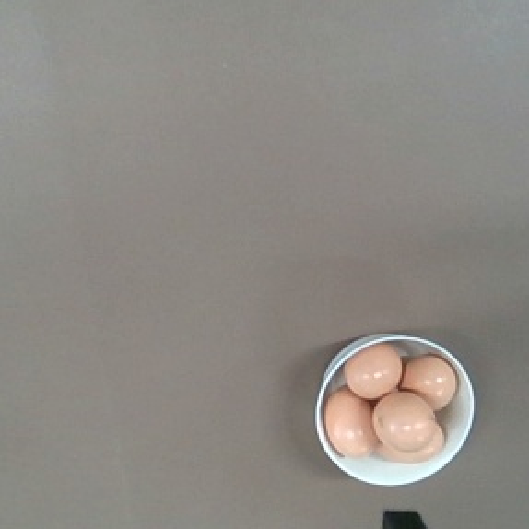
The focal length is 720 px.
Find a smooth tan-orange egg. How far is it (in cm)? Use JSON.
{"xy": [428, 375], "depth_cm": 52.2}
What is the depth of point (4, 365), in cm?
55.8
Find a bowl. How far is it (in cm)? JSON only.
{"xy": [375, 470], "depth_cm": 53.4}
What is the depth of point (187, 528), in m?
0.59
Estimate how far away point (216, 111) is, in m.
0.53
